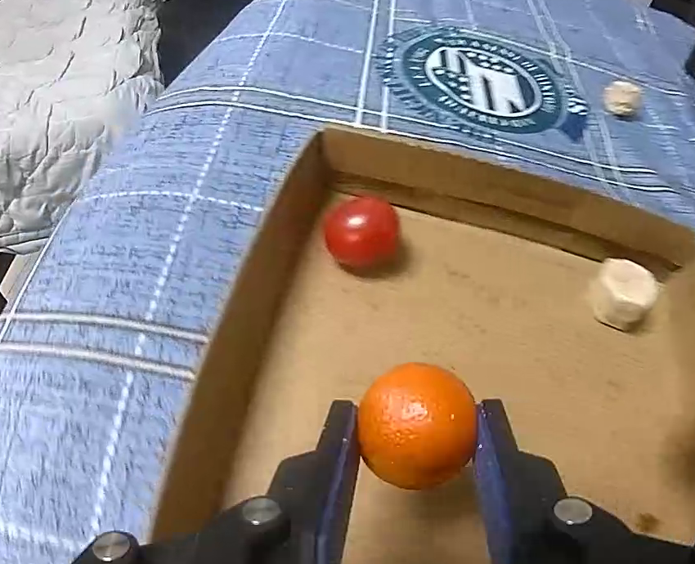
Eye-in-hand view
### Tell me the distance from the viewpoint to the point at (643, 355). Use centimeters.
20.5 cm

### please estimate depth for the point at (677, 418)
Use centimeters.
18.7 cm

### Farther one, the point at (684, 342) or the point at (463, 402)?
The point at (684, 342)

